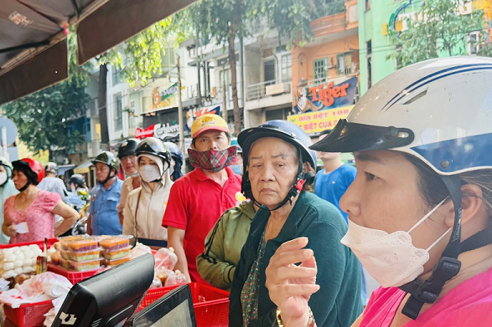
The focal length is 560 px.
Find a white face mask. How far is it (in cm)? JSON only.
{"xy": [389, 252], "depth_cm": 81.4}
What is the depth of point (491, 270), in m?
0.746
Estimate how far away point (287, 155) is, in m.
1.440
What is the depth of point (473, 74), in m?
0.746
